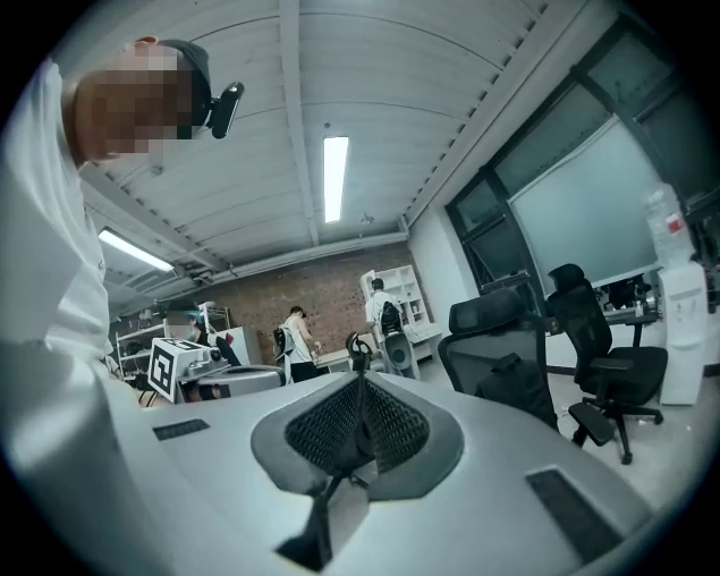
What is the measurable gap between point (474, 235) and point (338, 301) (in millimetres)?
2553

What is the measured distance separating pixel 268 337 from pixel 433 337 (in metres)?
3.013

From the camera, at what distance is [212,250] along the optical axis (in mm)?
2382

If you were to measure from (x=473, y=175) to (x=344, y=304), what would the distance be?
298.9 cm

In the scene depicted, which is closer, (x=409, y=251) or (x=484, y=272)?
(x=484, y=272)

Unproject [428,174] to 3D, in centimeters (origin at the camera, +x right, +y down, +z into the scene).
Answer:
(100.8, -169.3, 216.9)

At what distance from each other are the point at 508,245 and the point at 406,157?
1778 millimetres

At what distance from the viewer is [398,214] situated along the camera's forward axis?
316.3 centimetres

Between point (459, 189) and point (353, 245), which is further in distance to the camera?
point (353, 245)

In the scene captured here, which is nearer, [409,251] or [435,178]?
[435,178]

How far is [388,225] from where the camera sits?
3.456 metres

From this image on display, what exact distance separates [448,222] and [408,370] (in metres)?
2.474

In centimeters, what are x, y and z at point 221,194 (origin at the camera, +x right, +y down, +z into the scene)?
(-159.0, -107.7, 150.7)

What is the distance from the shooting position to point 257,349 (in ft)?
8.601

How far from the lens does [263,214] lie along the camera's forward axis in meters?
2.114

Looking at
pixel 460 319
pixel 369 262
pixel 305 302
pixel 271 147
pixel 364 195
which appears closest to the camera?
pixel 460 319

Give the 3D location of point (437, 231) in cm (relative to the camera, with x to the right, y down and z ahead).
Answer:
(129.7, -94.7, 266.4)

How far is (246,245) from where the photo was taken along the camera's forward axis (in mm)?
2652

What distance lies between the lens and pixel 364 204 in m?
2.605

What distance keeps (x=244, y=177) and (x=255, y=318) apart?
236.1 centimetres

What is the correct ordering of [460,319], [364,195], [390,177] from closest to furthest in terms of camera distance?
[460,319] < [390,177] < [364,195]

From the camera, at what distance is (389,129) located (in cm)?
137.8

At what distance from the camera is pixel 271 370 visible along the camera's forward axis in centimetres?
18.8
